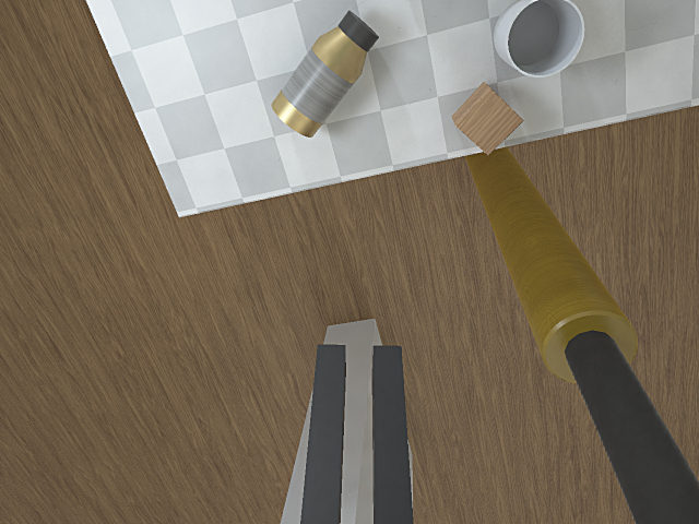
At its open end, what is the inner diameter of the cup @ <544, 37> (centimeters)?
About 5 centimetres.
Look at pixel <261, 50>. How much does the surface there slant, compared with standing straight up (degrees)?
About 90 deg.
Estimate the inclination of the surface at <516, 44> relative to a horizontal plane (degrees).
About 0 deg.
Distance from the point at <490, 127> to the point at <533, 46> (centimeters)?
About 7 centimetres.
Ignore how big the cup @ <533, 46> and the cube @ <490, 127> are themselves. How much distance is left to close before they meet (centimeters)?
About 2 centimetres.
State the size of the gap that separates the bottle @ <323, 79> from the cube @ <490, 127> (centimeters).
About 8 centimetres.
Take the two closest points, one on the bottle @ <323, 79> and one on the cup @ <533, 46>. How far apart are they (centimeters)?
About 9 centimetres.
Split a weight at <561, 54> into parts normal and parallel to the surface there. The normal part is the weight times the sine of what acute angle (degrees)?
About 1 deg.
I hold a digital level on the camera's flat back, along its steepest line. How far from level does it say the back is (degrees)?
About 28 deg.
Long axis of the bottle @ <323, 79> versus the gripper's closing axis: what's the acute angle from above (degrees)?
About 51 deg.
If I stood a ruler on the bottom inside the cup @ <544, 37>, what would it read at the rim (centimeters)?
About 5 centimetres.
